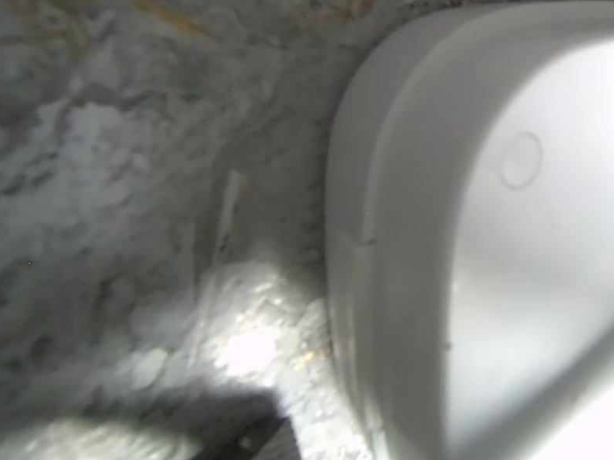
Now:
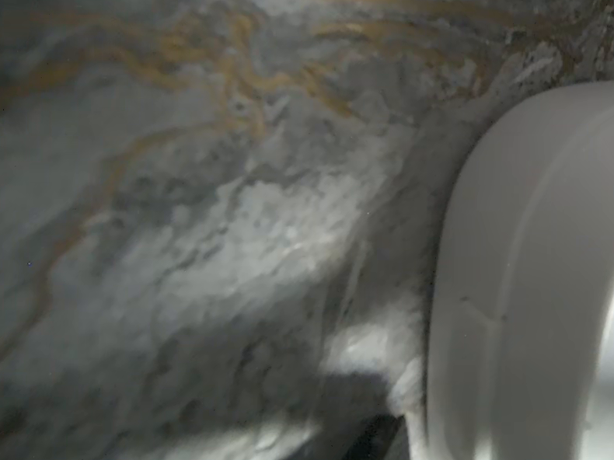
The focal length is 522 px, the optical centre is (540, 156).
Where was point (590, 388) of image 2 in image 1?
[449, 305]
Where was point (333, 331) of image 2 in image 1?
[210, 268]
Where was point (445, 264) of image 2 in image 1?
[333, 198]
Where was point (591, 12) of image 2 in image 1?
out of view
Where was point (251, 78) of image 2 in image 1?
out of view
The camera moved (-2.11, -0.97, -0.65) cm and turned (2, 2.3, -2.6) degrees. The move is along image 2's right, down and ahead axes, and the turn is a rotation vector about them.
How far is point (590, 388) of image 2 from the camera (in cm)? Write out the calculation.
Match in image 1: (449, 305)
Lens distortion: small, but non-square pixels can throw off triangulation
Depth by eye ≈ 7.0 cm
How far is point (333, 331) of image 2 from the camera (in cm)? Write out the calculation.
Match in image 1: (210, 268)
Lens distortion: small, but non-square pixels can throw off triangulation
Depth by eye ≈ 8.2 cm
